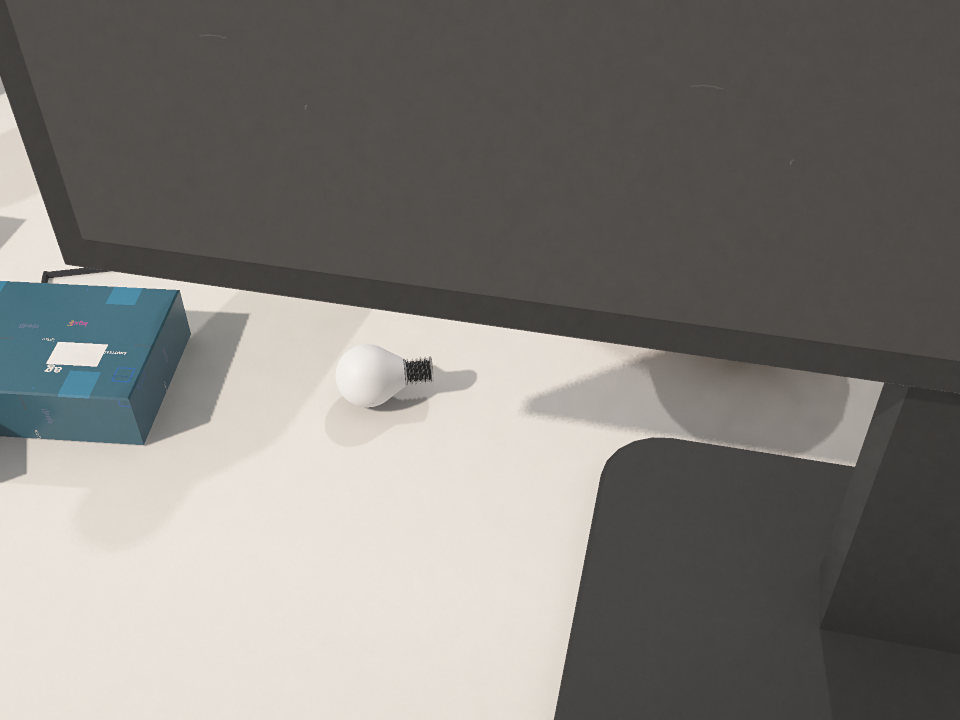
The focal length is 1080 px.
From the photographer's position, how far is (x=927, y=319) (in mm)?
260

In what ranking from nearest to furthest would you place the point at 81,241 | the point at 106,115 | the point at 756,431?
the point at 106,115 < the point at 81,241 < the point at 756,431

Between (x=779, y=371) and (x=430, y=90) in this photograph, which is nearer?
(x=430, y=90)

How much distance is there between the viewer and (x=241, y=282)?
0.304 meters

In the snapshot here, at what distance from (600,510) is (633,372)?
0.088 m

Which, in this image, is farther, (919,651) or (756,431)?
(756,431)

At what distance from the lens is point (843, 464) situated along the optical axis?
434 millimetres

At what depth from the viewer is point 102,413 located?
0.433 m

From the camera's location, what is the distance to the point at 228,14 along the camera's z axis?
0.247 metres

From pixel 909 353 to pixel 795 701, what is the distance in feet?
0.451

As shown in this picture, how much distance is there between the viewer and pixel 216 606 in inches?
15.28

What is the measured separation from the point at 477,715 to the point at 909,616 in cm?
14.5

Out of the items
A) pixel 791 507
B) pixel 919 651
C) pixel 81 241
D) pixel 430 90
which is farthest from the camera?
pixel 791 507

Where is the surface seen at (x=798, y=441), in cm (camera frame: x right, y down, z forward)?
(13.1, 3.3, 44.4)

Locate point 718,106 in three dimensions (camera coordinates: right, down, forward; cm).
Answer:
(5.2, -5.5, 23.5)

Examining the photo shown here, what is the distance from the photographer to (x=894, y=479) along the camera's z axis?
31.2cm

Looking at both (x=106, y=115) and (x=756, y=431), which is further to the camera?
(x=756, y=431)

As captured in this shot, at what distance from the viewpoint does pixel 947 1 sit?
0.209m

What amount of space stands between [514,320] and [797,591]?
0.534 feet

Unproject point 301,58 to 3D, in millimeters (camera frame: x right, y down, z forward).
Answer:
(-41, -70, 250)

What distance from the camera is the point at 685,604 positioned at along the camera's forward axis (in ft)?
1.231

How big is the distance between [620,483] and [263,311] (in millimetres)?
193

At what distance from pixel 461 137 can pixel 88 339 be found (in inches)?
10.12
